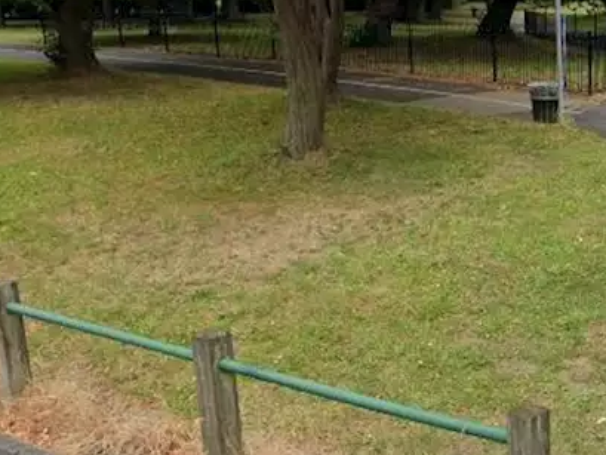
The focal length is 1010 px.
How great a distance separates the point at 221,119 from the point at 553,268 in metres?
9.82

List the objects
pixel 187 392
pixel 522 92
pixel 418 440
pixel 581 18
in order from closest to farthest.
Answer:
pixel 418 440 → pixel 187 392 → pixel 522 92 → pixel 581 18

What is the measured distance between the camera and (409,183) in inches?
472

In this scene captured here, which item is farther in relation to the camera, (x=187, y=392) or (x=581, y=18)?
(x=581, y=18)

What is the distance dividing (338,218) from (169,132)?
20.8 feet

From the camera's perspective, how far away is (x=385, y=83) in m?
21.6

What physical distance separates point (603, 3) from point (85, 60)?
58.6 ft

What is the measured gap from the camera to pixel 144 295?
352 inches

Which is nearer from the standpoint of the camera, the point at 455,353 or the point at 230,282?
the point at 455,353

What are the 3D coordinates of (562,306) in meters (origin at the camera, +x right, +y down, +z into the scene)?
(1.94, 0.60, 7.43)

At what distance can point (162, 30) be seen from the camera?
124 ft

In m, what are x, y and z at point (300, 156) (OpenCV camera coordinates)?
(0.00, -0.91, 13.19)

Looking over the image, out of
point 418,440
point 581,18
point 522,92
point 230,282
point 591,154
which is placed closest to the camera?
point 418,440

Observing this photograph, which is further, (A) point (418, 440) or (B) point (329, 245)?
(B) point (329, 245)

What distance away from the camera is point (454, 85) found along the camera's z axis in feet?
68.2

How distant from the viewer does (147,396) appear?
671 centimetres

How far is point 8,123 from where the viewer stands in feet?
60.2

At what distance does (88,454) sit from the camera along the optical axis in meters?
5.80

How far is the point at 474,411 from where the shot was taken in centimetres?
587

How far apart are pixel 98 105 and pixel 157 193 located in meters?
7.80

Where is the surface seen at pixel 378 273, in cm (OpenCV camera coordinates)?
(67, 40, 882)

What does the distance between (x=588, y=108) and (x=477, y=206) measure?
752 cm

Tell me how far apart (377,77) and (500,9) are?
9.32 meters
